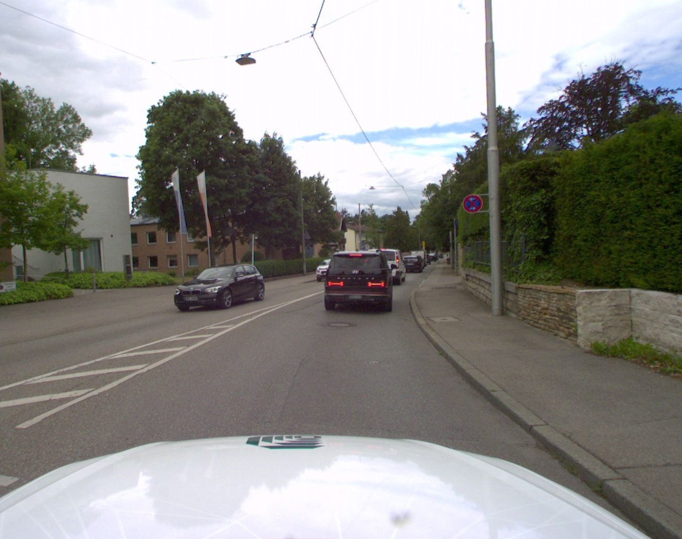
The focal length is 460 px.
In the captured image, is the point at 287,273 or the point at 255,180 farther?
the point at 287,273

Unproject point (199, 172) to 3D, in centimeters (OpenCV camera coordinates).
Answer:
(-1049, -696, 3233)

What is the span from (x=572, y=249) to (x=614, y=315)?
199cm

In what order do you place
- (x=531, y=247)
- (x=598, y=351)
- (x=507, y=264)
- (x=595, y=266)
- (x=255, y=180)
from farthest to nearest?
(x=255, y=180)
(x=507, y=264)
(x=531, y=247)
(x=595, y=266)
(x=598, y=351)

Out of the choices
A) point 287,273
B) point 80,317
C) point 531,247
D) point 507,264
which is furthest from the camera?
point 287,273

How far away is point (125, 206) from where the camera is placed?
101 ft

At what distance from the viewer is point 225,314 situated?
41.0 feet

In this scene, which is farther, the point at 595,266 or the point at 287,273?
the point at 287,273

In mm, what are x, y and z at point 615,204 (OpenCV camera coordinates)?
(4222, -1023, 7911)

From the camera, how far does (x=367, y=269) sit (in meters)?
12.3

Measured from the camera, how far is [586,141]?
8546 millimetres

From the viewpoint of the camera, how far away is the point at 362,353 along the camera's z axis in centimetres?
766

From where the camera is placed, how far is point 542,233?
10022 mm

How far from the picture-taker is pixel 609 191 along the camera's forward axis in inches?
317

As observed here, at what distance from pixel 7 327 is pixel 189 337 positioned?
6291 mm

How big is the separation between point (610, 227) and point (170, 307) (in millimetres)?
12926

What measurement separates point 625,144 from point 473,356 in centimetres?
395

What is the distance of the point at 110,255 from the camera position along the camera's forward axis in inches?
1164

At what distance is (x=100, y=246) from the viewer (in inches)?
1145

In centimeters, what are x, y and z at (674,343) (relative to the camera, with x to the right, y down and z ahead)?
(413, 92, 649)

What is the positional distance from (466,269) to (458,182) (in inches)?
747

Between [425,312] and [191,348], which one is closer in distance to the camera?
[191,348]

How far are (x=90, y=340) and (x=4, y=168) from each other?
486 inches
